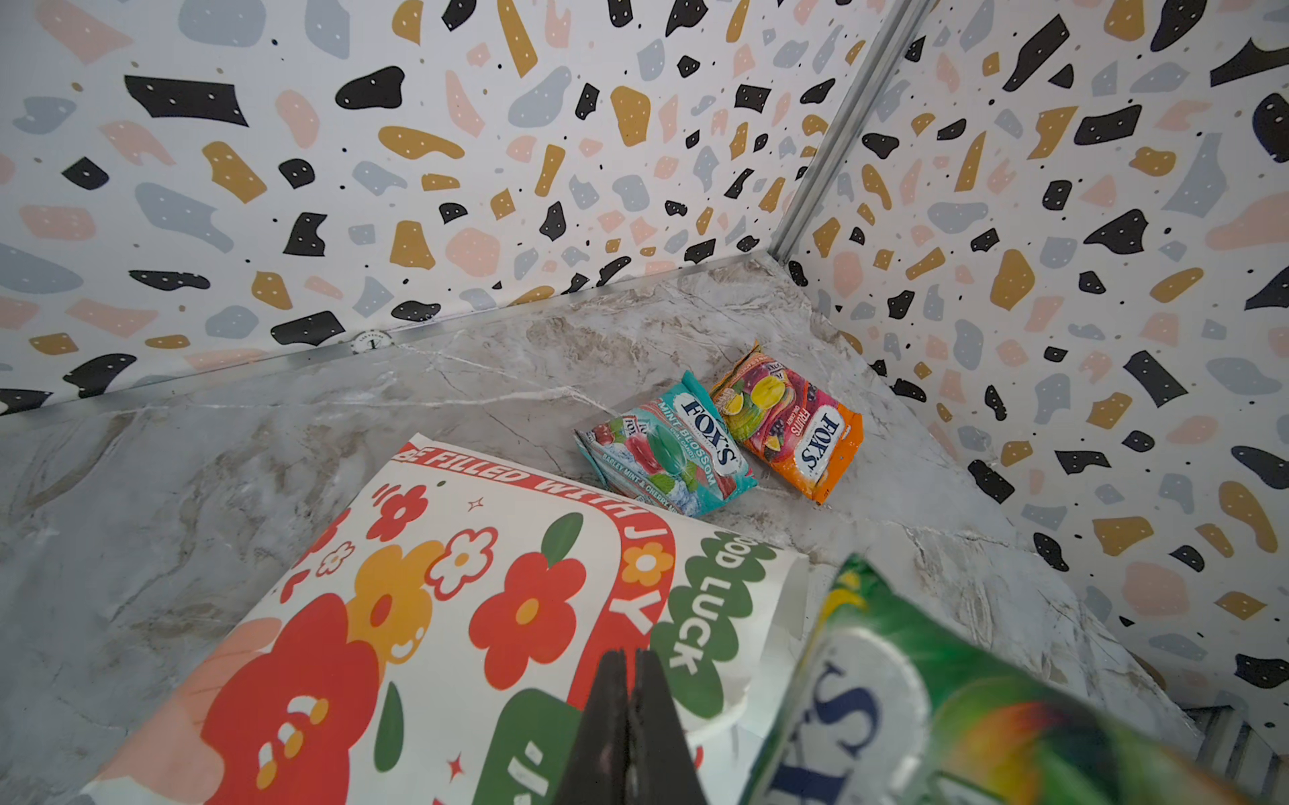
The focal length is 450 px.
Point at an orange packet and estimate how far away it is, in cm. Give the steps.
Pixel: (785, 417)
Endpoints: (723, 379), (848, 466)
Size in pixels = sqrt((848 - 723)**2 + (466 - 379)**2) = 152 px
Actual size ~ 16.1 cm
Depth = focal length * actual size / size in pixels = 450 * 16.1 / 152 = 47.7 cm
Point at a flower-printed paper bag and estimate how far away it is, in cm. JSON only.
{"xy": [400, 677], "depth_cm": 16.8}
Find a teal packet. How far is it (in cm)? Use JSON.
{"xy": [664, 454], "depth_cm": 42.8}
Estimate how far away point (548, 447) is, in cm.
44.5
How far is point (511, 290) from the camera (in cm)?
54.5
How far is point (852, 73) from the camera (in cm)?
56.4
